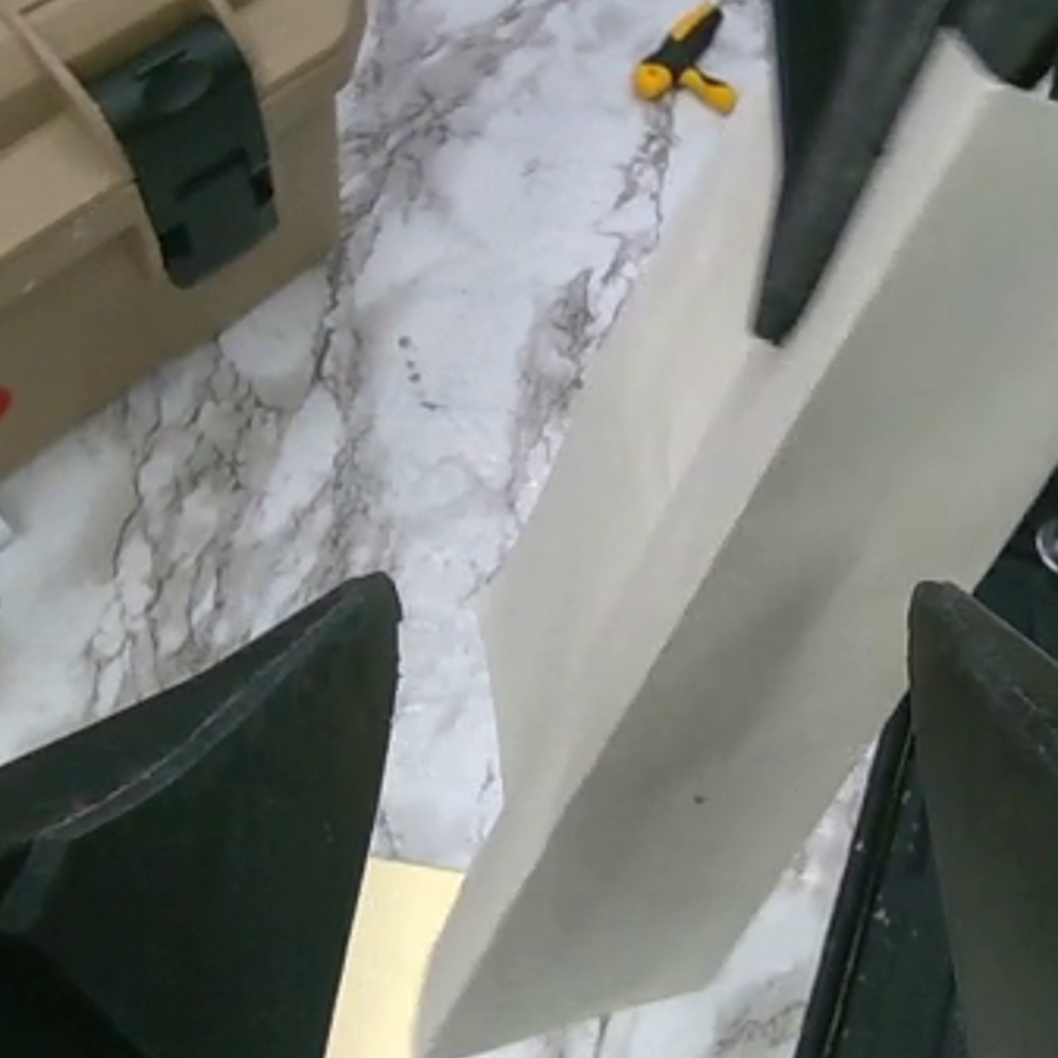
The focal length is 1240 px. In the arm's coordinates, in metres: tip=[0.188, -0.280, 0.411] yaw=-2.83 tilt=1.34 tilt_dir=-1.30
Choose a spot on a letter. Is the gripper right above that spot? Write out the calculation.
Letter: pixel (761, 594)
Where the gripper would land: (620, 693)
Offset right in the picture ≈ 0.019 m
Offset up in the picture ≈ 0.012 m
Picture right, in the arm's axes = (cos(yaw), sin(yaw)) = (cos(-2.83), sin(-2.83)) = (-0.952, -0.307)
Picture up, in the arm's axes = (-sin(yaw), cos(yaw)) = (0.307, -0.952)
Move = offset right * picture right + offset up * picture up = 0.019 * (-0.952, -0.307) + 0.012 * (0.307, -0.952) = (-0.014, -0.017) m
New position = tip + move = (0.188, -0.280) + (-0.014, -0.017) = (0.174, -0.297) m
Length of the move = sqrt((-0.014)^2 + (-0.017)^2) = 0.022 m
Lined up (within 0.02 m)? 0.022 >= 0.02, so no
